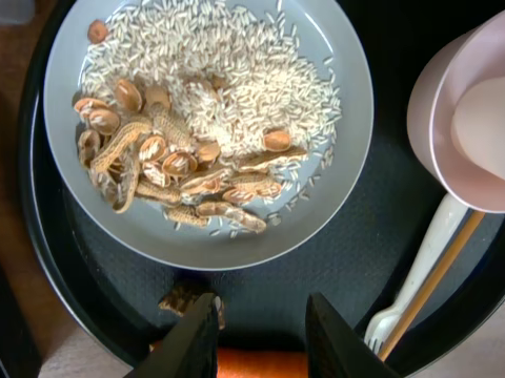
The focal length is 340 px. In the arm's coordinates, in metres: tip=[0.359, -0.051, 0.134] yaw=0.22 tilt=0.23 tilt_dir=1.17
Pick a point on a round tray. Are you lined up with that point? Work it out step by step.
Round tray: pixel (351, 264)
Going straight down, the gripper lands at: (237, 189)
Offset right in the picture: about 0.088 m
Offset up in the picture: about -0.068 m
Picture right, in the arm's axes = (cos(yaw), sin(yaw)) = (cos(0.22), sin(0.22)) = (0.976, 0.218)
Picture up, in the arm's axes = (-sin(yaw), cos(yaw)) = (-0.218, 0.976)
Move = offset right * picture right + offset up * picture up = 0.088 * (0.976, 0.218) + (-0.068) * (-0.218, 0.976) = (0.101, -0.047) m
Target = tip + move = (0.359, -0.051) + (0.101, -0.047) = (0.460, -0.098) m
Length of the move = sqrt(0.101^2 + (-0.047)^2) = 0.111 m
Lined up (within 0.02 m)? 0.111 >= 0.02, so no
